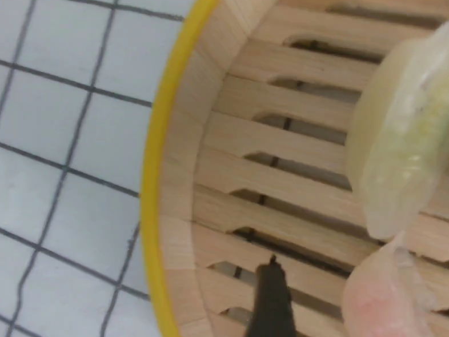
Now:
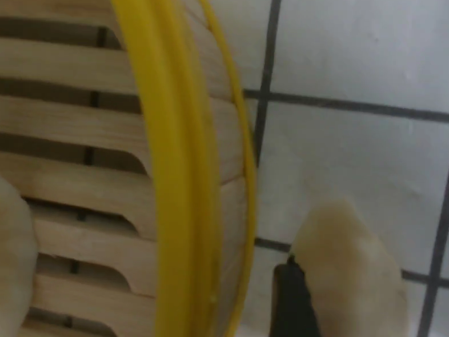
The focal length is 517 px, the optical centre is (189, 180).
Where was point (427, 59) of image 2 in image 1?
out of view
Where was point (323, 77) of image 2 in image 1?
out of view
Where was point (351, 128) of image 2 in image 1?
out of view
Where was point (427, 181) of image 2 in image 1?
out of view
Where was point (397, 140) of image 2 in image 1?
out of view
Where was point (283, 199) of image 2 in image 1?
out of view
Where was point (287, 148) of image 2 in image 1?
out of view
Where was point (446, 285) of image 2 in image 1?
out of view
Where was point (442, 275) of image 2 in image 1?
out of view
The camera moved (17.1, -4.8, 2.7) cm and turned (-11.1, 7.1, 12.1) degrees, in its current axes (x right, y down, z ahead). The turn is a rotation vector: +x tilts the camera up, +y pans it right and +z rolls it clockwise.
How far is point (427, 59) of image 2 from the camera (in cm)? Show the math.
Match in image 1: out of view, so can't triangulate
Depth by eye ≈ 13.3 cm
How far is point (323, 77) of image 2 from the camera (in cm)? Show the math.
Match in image 1: out of view, so can't triangulate
Depth by eye ≈ 14.0 cm
